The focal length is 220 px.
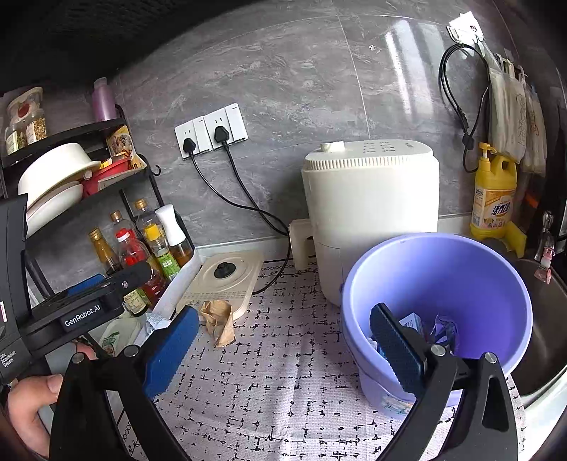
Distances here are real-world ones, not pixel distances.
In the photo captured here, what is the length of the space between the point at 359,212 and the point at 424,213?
88 millimetres

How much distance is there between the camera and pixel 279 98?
0.384 m

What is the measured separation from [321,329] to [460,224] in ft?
1.498

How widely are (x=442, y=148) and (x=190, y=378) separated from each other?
696 millimetres

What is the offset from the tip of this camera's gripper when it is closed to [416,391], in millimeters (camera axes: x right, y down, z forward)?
(49, 19, -73)

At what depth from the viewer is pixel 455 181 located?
397 millimetres

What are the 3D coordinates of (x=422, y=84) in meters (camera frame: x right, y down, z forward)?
(0.303, -0.345, 0.305)

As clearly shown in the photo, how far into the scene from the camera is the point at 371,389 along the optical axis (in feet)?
0.581

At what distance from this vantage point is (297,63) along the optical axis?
33.6cm

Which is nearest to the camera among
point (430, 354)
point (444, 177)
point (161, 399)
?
point (430, 354)

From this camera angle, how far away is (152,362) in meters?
0.064

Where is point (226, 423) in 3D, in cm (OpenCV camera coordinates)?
(-7.9, 25.2, 21.9)

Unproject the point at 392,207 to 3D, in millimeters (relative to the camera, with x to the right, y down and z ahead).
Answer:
(131, -42, 235)

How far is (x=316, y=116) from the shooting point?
39.5 centimetres

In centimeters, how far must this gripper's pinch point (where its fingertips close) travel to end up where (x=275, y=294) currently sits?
32.5

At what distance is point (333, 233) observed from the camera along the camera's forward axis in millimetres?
287

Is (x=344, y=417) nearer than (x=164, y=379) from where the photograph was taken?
No

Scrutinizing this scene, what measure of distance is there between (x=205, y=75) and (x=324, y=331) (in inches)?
23.03

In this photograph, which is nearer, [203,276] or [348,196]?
[348,196]

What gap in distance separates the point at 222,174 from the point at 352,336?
46.2cm

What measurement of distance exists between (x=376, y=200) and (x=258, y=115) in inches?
12.88

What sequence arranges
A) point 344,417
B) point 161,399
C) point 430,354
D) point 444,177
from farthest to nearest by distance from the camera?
point 444,177 → point 161,399 → point 344,417 → point 430,354

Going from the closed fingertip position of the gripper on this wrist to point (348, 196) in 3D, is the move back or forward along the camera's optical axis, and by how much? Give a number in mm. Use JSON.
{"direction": "forward", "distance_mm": 119}

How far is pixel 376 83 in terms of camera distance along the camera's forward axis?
331 mm

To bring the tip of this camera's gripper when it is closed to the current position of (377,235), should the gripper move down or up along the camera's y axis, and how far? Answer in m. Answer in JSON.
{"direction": "up", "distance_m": 0.046}

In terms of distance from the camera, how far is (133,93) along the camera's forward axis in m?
0.385

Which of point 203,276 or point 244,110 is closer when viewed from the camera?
point 244,110
